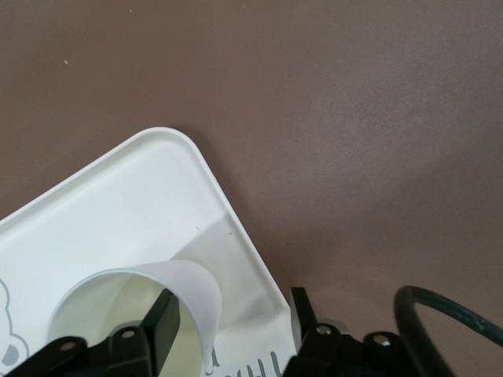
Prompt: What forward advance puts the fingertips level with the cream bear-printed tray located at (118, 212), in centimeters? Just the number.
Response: 6.7

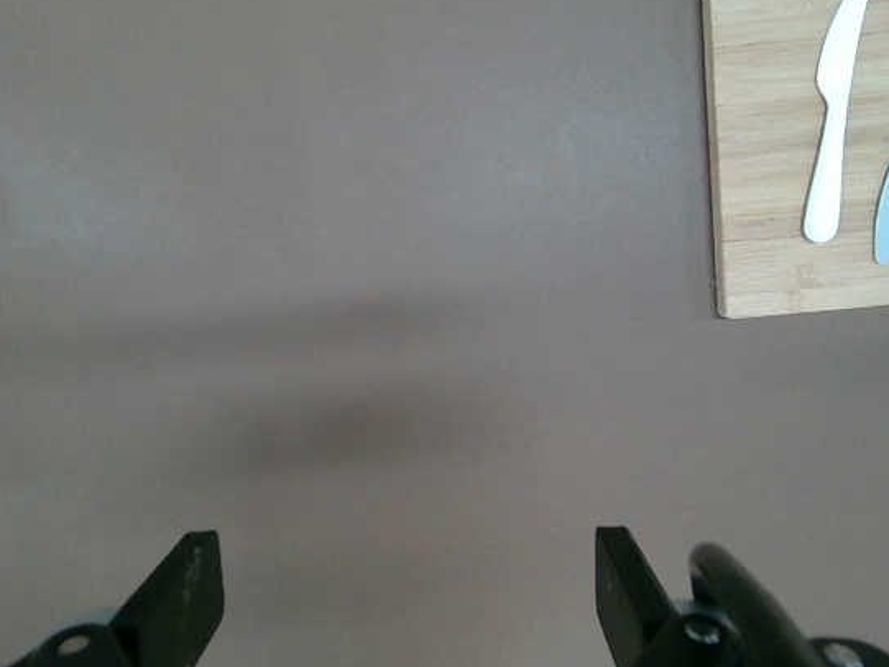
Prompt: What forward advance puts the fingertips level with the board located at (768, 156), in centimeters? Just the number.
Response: 28.6

